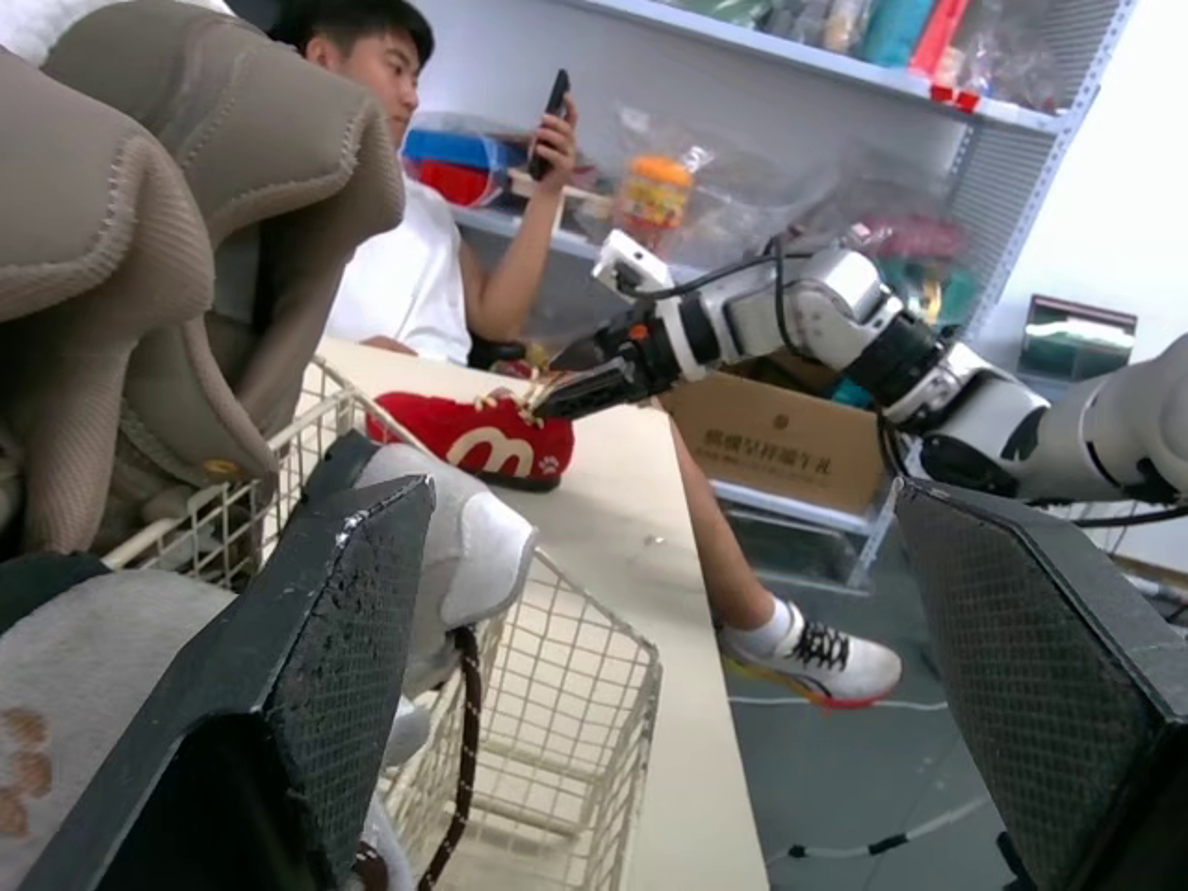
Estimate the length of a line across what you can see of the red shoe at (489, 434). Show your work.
True span ≈ 14.7 cm
Opposite edges: (394, 392), (565, 468)
Span in pixels = √((565 − 394)² + (468 − 392)²) = 187 px
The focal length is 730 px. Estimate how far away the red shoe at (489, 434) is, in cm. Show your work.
Distance from the camera = focal length × true span ÷ span in pixels = 730 × 14.7 ÷ 187 = 57.4 cm
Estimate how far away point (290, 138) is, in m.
0.15
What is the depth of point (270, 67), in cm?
15.1
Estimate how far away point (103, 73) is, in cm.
14.4
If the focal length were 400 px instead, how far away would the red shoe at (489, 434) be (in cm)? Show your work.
Distance from the camera = focal length × true span ÷ span in pixels = 400 × 14.7 ÷ 187 = 31.4 cm
